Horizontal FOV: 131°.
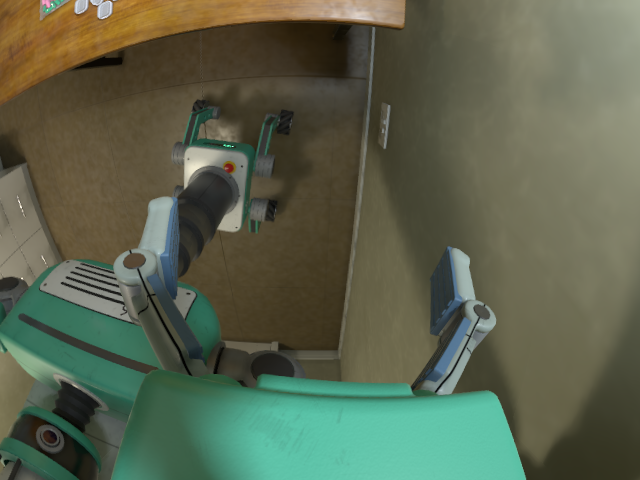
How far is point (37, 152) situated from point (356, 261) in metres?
2.20

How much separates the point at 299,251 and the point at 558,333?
1424mm

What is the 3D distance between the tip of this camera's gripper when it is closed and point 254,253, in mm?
1496

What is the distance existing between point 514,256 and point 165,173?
1.50 meters

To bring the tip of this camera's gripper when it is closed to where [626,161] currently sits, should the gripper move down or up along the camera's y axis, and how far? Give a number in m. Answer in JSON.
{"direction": "up", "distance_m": 0.061}

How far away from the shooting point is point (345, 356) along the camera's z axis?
5.730 ft

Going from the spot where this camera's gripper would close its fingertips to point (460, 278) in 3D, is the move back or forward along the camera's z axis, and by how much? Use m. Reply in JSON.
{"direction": "back", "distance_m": 0.021}

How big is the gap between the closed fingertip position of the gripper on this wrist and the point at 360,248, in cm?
122.1

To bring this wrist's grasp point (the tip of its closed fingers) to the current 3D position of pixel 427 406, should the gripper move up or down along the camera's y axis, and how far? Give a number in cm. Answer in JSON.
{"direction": "down", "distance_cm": 2.9}

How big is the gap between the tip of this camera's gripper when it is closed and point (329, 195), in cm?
128.0

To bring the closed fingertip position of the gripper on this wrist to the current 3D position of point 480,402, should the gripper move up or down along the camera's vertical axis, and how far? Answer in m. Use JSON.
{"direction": "down", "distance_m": 0.032}

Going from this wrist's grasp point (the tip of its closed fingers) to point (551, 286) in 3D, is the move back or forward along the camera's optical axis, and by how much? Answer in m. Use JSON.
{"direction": "forward", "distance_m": 0.082}

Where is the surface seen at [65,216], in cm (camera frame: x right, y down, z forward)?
(-178.2, -16.5, 138.5)

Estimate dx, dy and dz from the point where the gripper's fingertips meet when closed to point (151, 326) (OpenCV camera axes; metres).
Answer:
(-0.044, 0.023, -0.062)

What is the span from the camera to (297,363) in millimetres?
410

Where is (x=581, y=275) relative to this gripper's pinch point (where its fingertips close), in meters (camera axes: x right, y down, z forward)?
(0.233, 0.030, 0.043)

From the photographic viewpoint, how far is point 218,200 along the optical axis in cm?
79.6

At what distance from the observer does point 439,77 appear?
0.44 metres

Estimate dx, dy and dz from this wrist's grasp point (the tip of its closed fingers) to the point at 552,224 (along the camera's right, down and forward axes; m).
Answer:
(0.233, -0.016, 0.084)

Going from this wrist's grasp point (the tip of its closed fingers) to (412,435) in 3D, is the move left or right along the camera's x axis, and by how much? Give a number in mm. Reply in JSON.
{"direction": "right", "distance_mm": 18}
